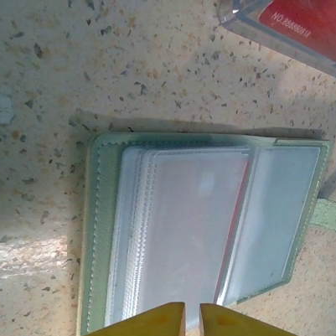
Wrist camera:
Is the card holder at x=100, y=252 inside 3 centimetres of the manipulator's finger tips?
No.
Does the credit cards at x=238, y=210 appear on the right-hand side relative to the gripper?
Yes.
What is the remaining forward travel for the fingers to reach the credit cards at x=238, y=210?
About 7.6 centimetres.
